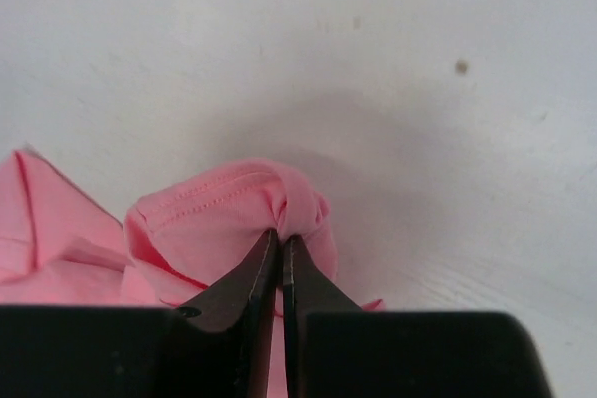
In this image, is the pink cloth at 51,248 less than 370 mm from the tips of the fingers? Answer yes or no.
yes
